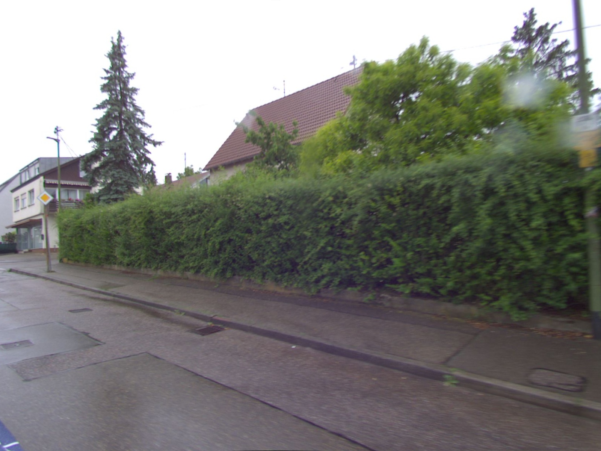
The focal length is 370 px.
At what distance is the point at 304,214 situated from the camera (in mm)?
7352

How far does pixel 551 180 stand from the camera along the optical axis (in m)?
4.87

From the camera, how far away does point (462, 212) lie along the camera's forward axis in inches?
214

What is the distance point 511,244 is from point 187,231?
7.60 m

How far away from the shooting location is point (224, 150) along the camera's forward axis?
24256 millimetres

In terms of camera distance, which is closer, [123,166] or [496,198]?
[496,198]

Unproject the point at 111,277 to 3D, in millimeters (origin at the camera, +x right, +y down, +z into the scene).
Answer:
(-6094, 1642, 11734)

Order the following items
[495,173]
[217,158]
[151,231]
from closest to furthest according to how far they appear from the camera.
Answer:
1. [495,173]
2. [151,231]
3. [217,158]

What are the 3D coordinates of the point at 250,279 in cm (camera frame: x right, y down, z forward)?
(-117, 123, 871)

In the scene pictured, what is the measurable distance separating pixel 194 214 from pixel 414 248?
580 centimetres

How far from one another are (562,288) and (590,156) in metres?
1.62

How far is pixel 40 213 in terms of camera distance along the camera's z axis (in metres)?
31.7

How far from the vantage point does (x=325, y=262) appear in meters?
7.20

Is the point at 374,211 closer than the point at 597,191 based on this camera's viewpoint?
No

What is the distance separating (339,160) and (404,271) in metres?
3.16

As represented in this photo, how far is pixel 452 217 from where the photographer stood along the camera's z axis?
588 centimetres

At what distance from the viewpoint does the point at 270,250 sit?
8168 millimetres

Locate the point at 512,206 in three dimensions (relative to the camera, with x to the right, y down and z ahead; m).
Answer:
(2.78, -0.24, 5.11)

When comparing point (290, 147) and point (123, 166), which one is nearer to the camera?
point (290, 147)

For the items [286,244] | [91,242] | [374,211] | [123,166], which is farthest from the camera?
[123,166]

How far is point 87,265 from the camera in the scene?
15.5 m

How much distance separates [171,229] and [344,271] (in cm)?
569

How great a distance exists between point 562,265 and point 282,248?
4673 mm
